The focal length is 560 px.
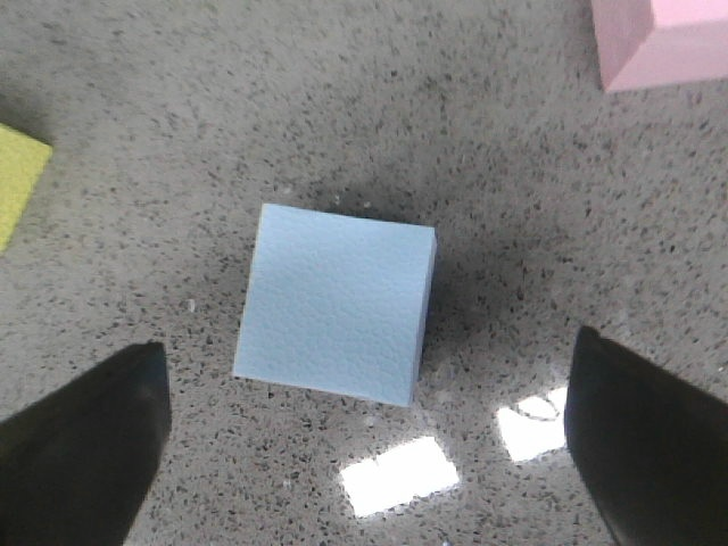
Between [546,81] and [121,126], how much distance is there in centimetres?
19.7

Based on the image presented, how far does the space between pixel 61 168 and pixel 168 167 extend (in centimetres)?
5.4

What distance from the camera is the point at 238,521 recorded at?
9.52 inches

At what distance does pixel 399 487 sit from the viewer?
23.4 cm

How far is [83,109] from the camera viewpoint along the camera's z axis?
272mm

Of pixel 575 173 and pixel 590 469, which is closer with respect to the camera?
pixel 590 469

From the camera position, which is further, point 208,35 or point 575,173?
point 208,35

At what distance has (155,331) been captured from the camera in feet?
0.837

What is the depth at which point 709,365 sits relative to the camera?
0.727 ft

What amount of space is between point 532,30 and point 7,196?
0.248 metres

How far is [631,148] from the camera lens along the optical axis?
23.4cm

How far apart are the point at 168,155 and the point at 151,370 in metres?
0.190

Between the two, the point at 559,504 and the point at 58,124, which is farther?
the point at 58,124

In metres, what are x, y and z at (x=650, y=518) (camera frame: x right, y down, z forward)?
(0.039, 0.037, 0.077)

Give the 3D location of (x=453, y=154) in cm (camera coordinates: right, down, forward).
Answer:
(3.9, -4.1, 24.4)

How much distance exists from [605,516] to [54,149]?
0.277m

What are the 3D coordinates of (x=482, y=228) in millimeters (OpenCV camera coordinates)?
(51, -8, 239)

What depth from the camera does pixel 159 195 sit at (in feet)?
0.858

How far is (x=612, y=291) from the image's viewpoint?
0.753ft

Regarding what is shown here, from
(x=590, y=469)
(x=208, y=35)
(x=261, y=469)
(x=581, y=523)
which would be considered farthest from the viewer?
(x=208, y=35)

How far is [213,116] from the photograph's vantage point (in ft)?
0.859

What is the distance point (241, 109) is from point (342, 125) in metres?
0.049

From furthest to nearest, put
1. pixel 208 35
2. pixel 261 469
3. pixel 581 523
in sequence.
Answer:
pixel 208 35 → pixel 261 469 → pixel 581 523
